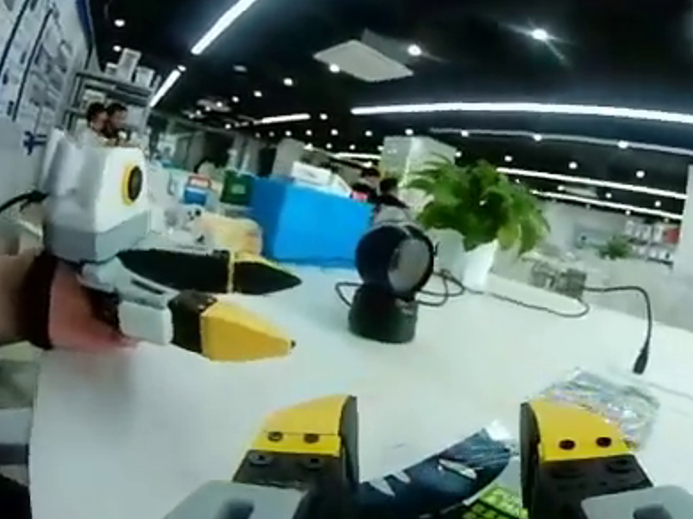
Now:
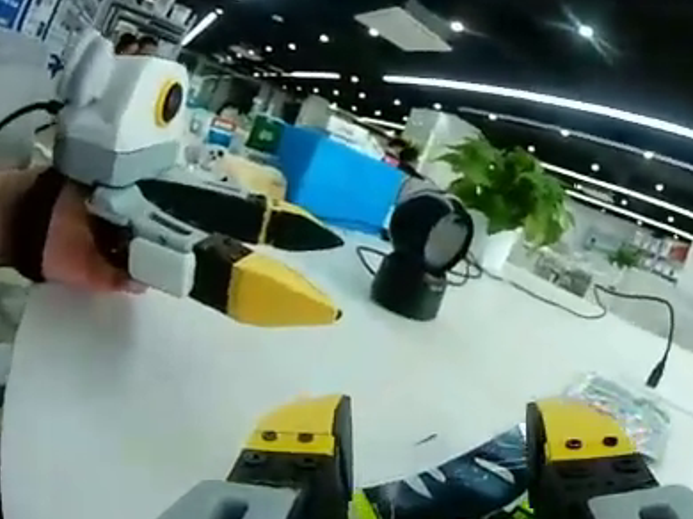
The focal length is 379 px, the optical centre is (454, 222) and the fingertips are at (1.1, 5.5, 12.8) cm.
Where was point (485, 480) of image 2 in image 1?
[448, 479]
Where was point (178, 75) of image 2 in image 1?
[137, 159]
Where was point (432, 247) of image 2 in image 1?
[396, 274]
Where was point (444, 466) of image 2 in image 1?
[410, 469]
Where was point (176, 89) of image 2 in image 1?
[137, 171]
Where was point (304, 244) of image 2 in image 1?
[267, 288]
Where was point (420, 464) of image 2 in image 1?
[386, 468]
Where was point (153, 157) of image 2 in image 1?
[127, 231]
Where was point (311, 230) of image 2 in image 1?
[271, 274]
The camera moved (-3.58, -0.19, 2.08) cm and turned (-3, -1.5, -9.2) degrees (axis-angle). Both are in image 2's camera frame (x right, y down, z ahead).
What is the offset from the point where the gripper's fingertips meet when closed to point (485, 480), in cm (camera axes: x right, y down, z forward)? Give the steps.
Same point in image 1: (448, 479)
Lens distortion: too large to triangulate
Depth by eye ≈ 15.8 cm
Right of the camera ≈ 1.6 cm
Down from the camera ≈ 13.0 cm
Offset = (right, down, depth) − fingertips = (1.6, 13.0, 15.8) − (1.1, 5.5, 12.8) = (0.5, 7.5, 3.0) cm
Would the fingertips close on that exact spot? no
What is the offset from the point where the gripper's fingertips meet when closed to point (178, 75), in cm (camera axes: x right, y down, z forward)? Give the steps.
Same point in image 1: (137, 159)
Lens distortion: too large to triangulate
Depth by eye ≈ 14.6 cm
Right of the camera ≈ -14.4 cm
Down from the camera ≈ -7.7 cm
Offset = (right, down, depth) − fingertips = (-14.4, -7.7, 14.6) − (1.1, 5.5, 12.8) = (-15.5, -13.2, 1.8) cm
Would the fingertips close on that exact spot? no
